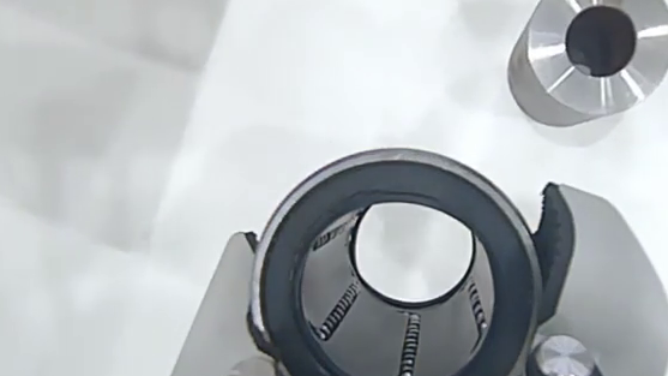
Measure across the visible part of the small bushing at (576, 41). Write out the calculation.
Physical size ~ 3.8 cm
Edge pixels: (529, 18), (659, 83)
Apparent size = sqrt((659 - 529)**2 + (83 - 18)**2) = 145 px
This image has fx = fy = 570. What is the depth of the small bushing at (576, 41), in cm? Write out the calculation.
Distance from the camera = focal length * physical size / apparent size = 570 * 3.8 / 145 = 14.9 cm
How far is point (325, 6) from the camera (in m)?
0.198
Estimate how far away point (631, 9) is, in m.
0.144
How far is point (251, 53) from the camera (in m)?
0.202
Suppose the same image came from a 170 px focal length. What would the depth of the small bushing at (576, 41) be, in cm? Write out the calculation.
Distance from the camera = focal length * physical size / apparent size = 170 * 3.8 / 145 = 4.5 cm
